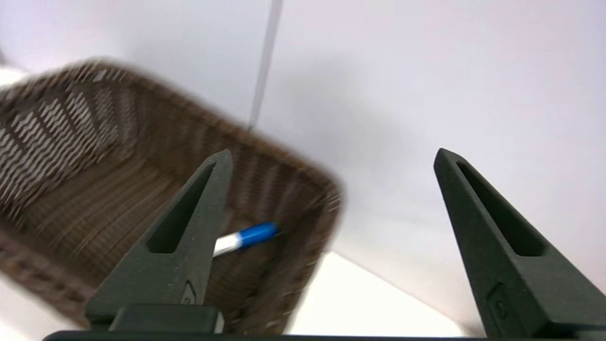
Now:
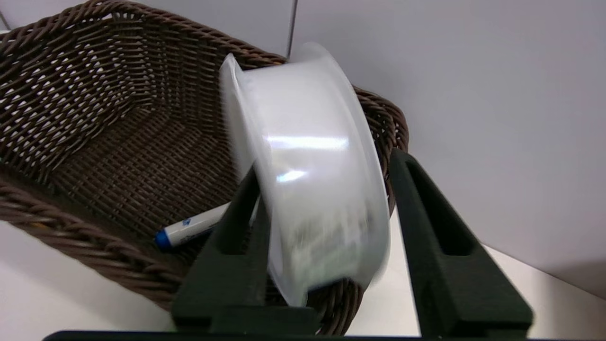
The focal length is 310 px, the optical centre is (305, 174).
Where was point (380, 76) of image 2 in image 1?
[322, 153]
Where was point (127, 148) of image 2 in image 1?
[101, 188]
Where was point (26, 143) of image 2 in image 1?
[5, 181]
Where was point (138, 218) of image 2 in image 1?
[102, 254]
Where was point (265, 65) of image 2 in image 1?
[230, 133]
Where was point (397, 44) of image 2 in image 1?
[334, 132]
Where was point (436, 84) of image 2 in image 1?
[364, 164]
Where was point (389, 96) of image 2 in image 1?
[329, 169]
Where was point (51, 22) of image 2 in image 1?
[52, 80]
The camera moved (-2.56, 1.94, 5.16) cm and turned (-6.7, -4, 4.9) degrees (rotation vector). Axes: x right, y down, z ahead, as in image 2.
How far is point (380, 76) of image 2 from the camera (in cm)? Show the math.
Match in image 1: (322, 153)
Lens distortion: small
With the camera's turn undone = (322, 153) rotated by (6.7, 4, -4.9) degrees = (341, 114)
Shift in x = 341 - 380 = -39 px
Pixels from centre = 341 - 305 = 36 px
Depth = (focal length · move right - pixels from centre · move ahead) / shift = (310 · (-2.56) - 36 · 5.16) / (-39) = (-793.6 - 185.76) / (-39) = -979.36 / (-39) = 25.1 cm
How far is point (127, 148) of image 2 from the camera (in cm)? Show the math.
Match in image 1: (101, 188)
Lens distortion: small
With the camera's turn undone = (101, 188) rotated by (6.7, 4, -4.9) degrees = (131, 168)
Shift in y = 168 - 148 = 20 px
Pixels from centre = 168 - 174 = -6 px
Depth = (focal length · move down - pixels from centre · move ahead) / shift = (310 · 1.94 - (-6) · 5.16) / 20 = (601.4 - (-30.96)) / 20 = 632.36 / 20 = 31.6 cm
